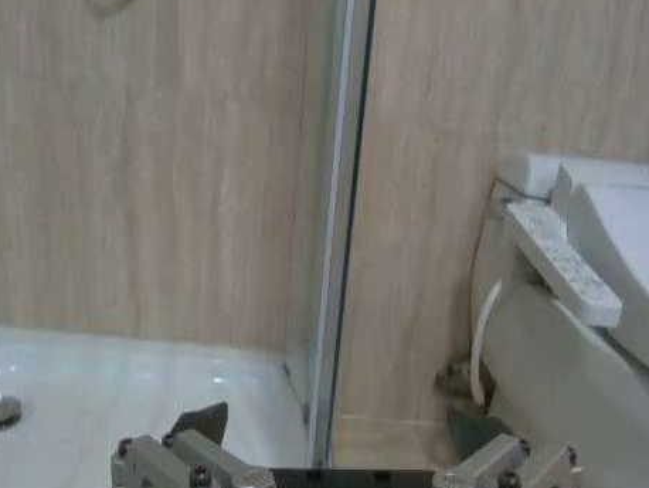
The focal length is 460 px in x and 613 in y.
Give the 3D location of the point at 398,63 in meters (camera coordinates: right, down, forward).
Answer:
(0.170, -0.307, 1.064)

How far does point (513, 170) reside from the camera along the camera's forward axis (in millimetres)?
1030

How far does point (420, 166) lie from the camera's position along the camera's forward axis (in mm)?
1114

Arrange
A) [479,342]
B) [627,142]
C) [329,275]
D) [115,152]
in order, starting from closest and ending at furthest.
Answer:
[329,275] → [479,342] → [115,152] → [627,142]

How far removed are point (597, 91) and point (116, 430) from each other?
123.6 cm

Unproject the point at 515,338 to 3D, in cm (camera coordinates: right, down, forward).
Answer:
(38.3, 14.2, 92.5)

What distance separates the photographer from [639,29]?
3.628 feet

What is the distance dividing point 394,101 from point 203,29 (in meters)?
0.441

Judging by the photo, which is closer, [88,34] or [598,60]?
[88,34]

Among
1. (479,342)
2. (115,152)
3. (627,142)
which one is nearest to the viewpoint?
(479,342)

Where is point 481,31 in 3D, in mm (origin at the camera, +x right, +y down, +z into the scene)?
(357, -361, 1068)

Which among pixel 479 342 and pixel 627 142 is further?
pixel 627 142

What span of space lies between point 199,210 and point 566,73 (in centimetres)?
89.6

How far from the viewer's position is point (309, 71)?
103.0 centimetres

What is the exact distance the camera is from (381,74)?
1064mm

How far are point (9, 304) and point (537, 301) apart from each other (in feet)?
3.827

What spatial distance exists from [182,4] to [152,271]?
17.89 inches

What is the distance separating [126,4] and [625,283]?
3.309 feet

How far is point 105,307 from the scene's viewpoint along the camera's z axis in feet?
3.606

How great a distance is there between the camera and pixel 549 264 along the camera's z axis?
2.496ft

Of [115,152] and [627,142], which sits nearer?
[115,152]

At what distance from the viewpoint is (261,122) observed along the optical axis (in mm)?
1049

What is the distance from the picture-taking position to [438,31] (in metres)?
1.058
